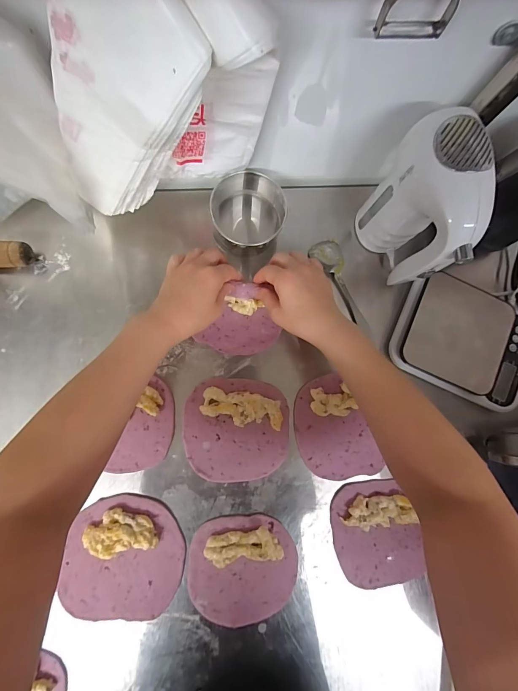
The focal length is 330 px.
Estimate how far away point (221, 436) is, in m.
0.421
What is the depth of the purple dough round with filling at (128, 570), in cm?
40.4
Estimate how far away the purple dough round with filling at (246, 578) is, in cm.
41.5
